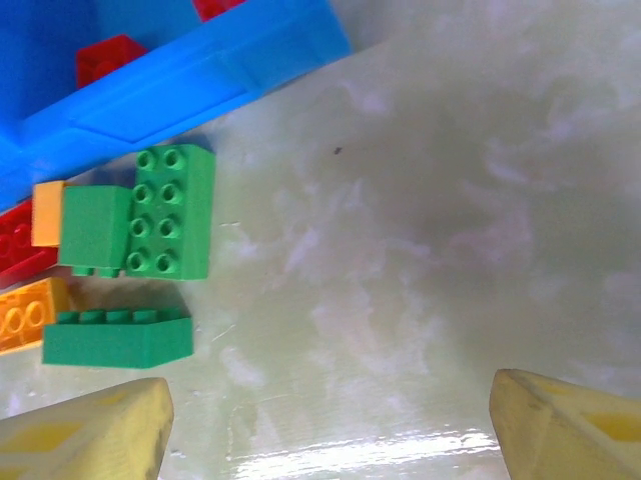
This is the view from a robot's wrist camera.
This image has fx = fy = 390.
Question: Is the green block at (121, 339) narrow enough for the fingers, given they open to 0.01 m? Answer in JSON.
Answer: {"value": false}

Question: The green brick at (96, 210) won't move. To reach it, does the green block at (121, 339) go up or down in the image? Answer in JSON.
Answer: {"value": "up"}

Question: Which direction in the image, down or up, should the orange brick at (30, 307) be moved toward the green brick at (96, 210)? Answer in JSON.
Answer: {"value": "up"}

